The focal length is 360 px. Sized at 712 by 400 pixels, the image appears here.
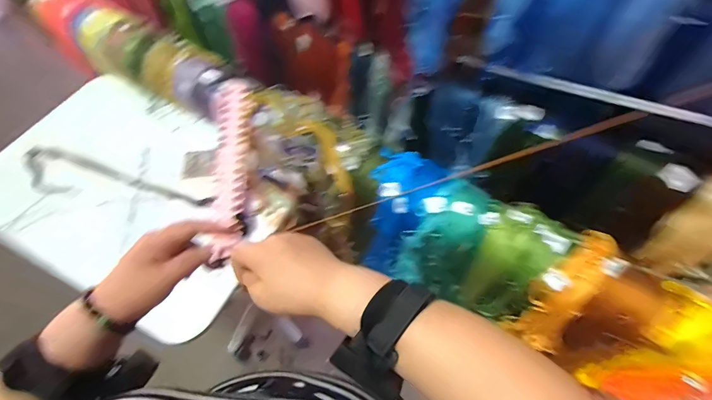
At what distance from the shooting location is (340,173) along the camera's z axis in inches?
21.48

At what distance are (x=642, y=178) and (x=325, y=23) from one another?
20.59 inches

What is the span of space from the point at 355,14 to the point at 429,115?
0.647ft

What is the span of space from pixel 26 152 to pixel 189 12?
44.0 cm

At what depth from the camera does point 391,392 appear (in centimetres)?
32.2

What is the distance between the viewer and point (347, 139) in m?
0.565

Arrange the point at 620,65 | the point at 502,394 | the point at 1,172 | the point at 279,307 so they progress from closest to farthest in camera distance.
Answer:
the point at 502,394
the point at 279,307
the point at 620,65
the point at 1,172

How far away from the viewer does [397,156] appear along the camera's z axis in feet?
1.734

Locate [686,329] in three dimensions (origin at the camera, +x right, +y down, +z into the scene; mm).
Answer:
(357, 139, 383)

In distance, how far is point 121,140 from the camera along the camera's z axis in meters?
0.823

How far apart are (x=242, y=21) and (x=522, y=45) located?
1.969 feet

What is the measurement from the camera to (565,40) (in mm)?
395

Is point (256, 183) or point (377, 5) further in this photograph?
point (256, 183)

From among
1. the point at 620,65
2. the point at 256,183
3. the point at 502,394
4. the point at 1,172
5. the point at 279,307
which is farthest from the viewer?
the point at 1,172

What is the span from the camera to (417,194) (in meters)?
0.499

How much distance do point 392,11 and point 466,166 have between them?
10.67 inches

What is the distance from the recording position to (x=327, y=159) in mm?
550

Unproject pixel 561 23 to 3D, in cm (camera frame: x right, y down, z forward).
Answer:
(22.2, -19.1, 38.4)

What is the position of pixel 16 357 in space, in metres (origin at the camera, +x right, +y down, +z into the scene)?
(-0.306, 0.142, 0.321)

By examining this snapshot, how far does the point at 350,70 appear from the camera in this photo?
0.633m

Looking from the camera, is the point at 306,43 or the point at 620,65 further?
the point at 306,43

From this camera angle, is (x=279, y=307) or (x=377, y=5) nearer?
(x=279, y=307)

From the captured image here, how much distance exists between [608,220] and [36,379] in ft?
2.317
